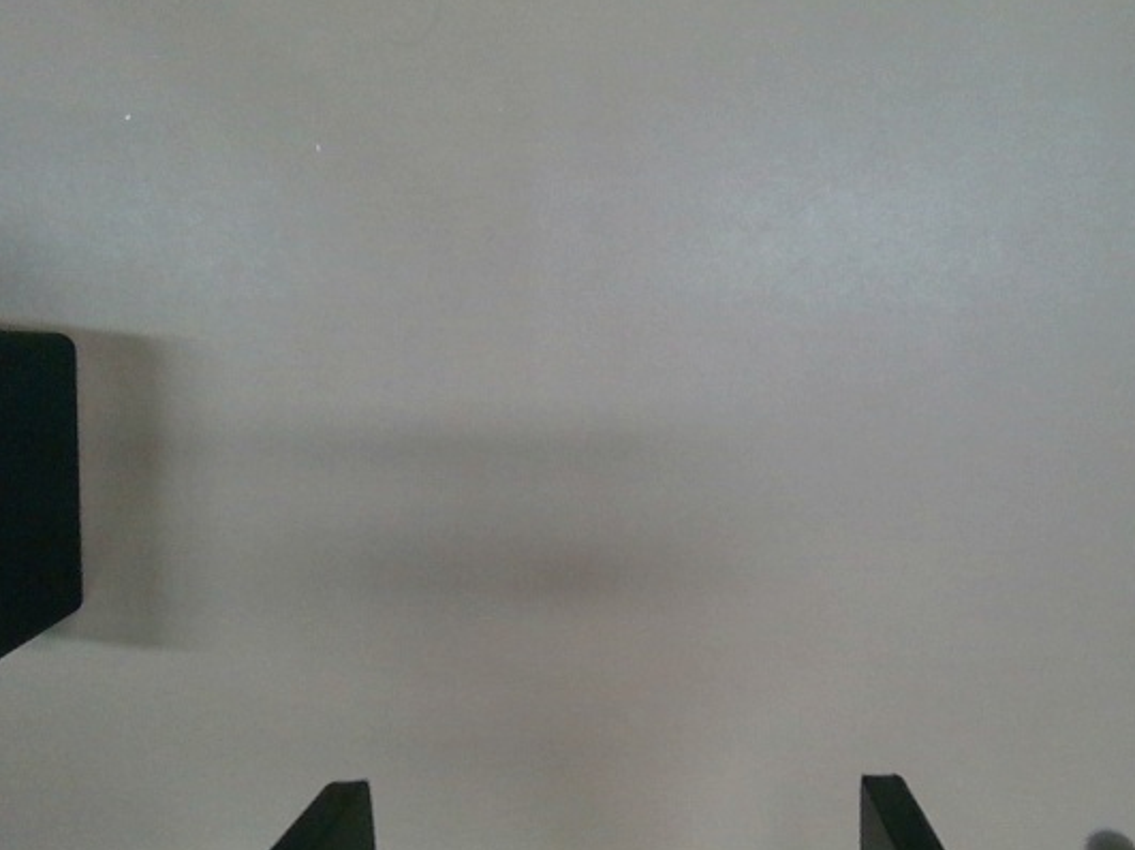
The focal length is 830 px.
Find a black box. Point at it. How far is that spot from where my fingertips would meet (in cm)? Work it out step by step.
Where the fingertips would meet: pixel (617, 791), depth ≈ 16.4 cm
Black box: pixel (33, 541), depth ≈ 58.6 cm
Ahead = object depth - fingertip depth = 58.6 - 16.4 = 42.2 cm
Right of the fingertips ≈ -44.7 cm
Down from the fingertips ≈ -2.3 cm
Distance = sqrt(ahead^2 + right^2 + down^2) = sqrt(42.2^2 + (-44.7)^2 + (-2.3)^2) = 61.5 cm
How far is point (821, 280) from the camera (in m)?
0.59
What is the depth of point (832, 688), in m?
0.65
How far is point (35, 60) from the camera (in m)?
0.58
